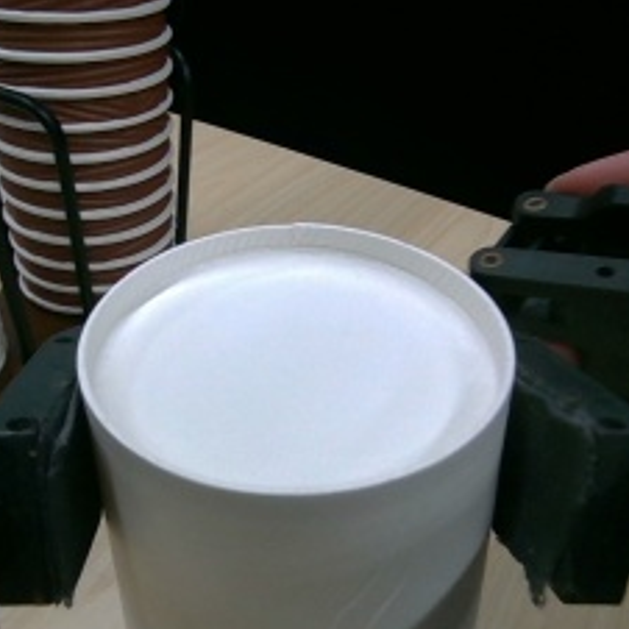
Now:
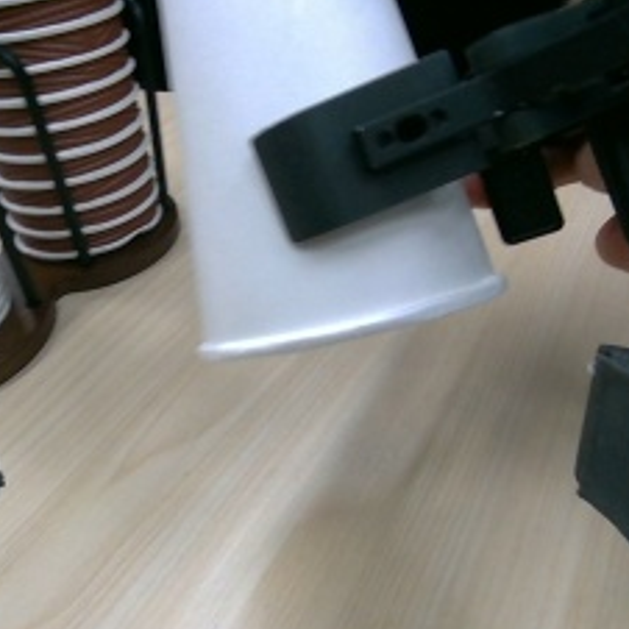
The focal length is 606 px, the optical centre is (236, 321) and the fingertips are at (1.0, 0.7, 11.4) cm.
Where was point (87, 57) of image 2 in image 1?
[128, 121]
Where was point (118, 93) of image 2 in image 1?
[154, 157]
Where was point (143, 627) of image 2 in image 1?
out of view
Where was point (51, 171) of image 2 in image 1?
[70, 228]
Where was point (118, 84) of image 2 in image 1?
[156, 149]
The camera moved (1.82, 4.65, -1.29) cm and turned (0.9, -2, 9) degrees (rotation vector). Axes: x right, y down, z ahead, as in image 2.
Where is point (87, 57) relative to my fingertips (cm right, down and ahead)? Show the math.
Same point in image 1: (128, 121)
Lens distortion: small
Without the rotation = (128, 121) rotated by (-0.9, 2, -9) degrees = (121, 150)
Shift in y = 150 − 57 = 93 px
Pixels from centre = 150 − 321 = -171 px
Depth = (focal length × move down − pixels from centre × move ahead) / shift = (606 × 4.65 − (-171) × (-1.29)) / 93 = (2817.9 − 220.59) / 93 = 2597.31 / 93 = 27.9 cm
Right of the camera = (x − centre x) × depth / focal length = (87 − 236) × 27.9 / 606 = -6.9 cm
Down from the camera = (y − centre y) × depth / focal length = (57 − 321) × 27.9 / 606 = -12.2 cm
From the fingertips = (right, down, depth) − fingertips = (-6.9, -12.2, 27.9) − (1.0, 0.7, 11.4) = (-7.9, -12.9, 16.5) cm
Would the fingertips close on that exact spot? no
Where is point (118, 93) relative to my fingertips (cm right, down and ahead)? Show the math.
Same point in image 1: (154, 157)
Lens distortion: small
Without the rotation = (154, 157) rotated by (-0.9, 2, -9) degrees = (152, 181)
Shift in y = 181 − 93 = 88 px
Pixels from centre = 181 − 321 = -140 px
Depth = (focal length × move down − pixels from centre × move ahead) / shift = (606 × 4.65 − (-140) × (-1.29)) / 88 = (2817.9 − 180.6) / 88 = 2637.3 / 88 = 30.0 cm
Right of the camera = (x − centre x) × depth / focal length = (118 − 236) × 30.0 / 606 = -5.8 cm
Down from the camera = (y − centre y) × depth / focal length = (93 − 321) × 30.0 / 606 = -11.3 cm
From the fingertips = (right, down, depth) − fingertips = (-5.8, -11.3, 30.0) − (1.0, 0.7, 11.4) = (-6.8, -12.0, 18.6) cm
Would the fingertips close on that exact spot? no
